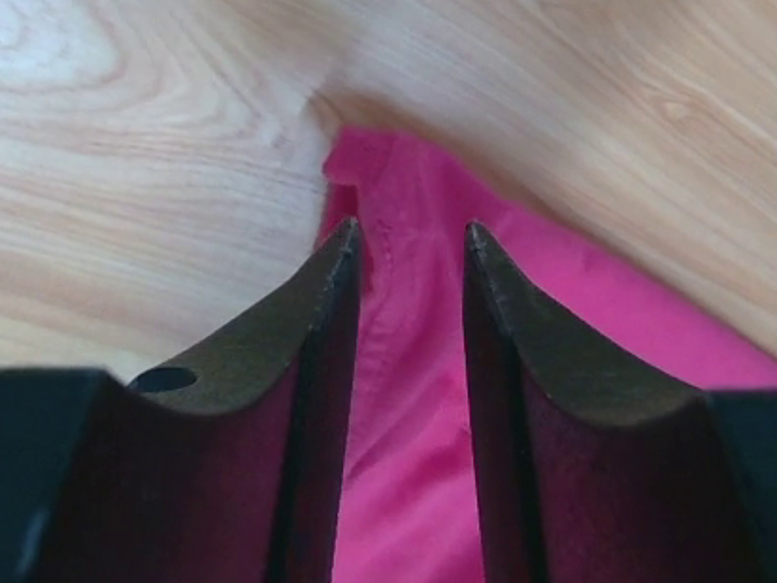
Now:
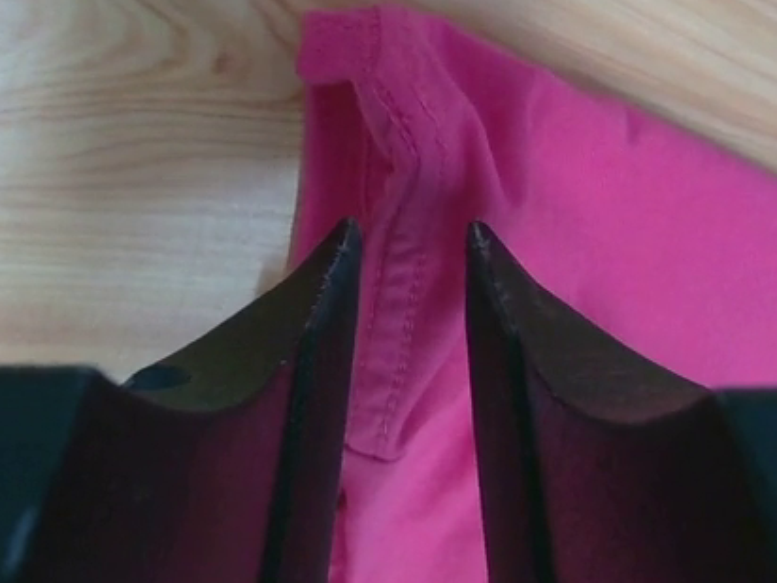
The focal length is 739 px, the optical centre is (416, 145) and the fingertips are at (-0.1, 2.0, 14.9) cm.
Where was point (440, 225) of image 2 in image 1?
[411, 315]
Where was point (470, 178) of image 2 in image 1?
[436, 287]
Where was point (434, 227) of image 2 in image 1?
[406, 317]
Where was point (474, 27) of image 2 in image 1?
[480, 153]
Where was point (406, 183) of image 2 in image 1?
[384, 282]
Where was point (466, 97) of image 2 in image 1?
[441, 219]
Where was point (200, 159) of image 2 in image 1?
[250, 208]
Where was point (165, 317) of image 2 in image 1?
[193, 321]
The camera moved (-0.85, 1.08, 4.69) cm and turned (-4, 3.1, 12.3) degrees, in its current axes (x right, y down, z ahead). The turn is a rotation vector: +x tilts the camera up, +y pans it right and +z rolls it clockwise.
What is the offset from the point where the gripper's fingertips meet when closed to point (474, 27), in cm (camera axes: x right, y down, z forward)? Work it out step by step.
In image 1: (480, 153)
Lens distortion: small
Without the rotation = (480, 153) rotated by (4, -3.1, -12.3) degrees = (435, 92)
Shift in y = 92 - 27 = 65 px
Pixels from centre = 92 - 145 = -53 px
Depth = (focal length * move down - pixels from centre * move ahead) / shift = (739 * 1.08 - (-53) * 4.69) / 65 = (798.12 - (-248.57)) / 65 = 1046.69 / 65 = 16.1 cm
Right of the camera = (x - centre x) * depth / focal length = (474 - 416) * 16.1 / 739 = 1.3 cm
Down from the camera = (y - centre y) * depth / focal length = (27 - 145) * 16.1 / 739 = -2.6 cm
Offset = (right, down, depth) - fingertips = (1.3, -2.6, 16.1) - (-0.1, 2.0, 14.9) = (1.4, -4.6, 1.2) cm
Is that point where the fingertips would close? no
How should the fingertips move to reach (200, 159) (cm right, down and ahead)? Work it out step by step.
In image 1: (250, 208)
Lens distortion: small
Without the rotation = (250, 208) rotated by (4, -3.1, -12.3) degrees = (221, 196)
Shift in y = 196 - 159 = 37 px
Pixels from centre = 196 - 145 = 51 px
Depth = (focal length * move down - pixels from centre * move ahead) / shift = (739 * 1.08 - 51 * 4.69) / 37 = (798.12 - 239.19) / 37 = 558.93 / 37 = 15.1 cm
Right of the camera = (x - centre x) * depth / focal length = (200 - 416) * 15.1 / 739 = -4.4 cm
Down from the camera = (y - centre y) * depth / focal length = (159 - 145) * 15.1 / 739 = 0.3 cm
Offset = (right, down, depth) - fingertips = (-4.4, 0.3, 15.1) - (-0.1, 2.0, 14.9) = (-4.3, -1.7, 0.2) cm
Is that point where the fingertips would close? maybe
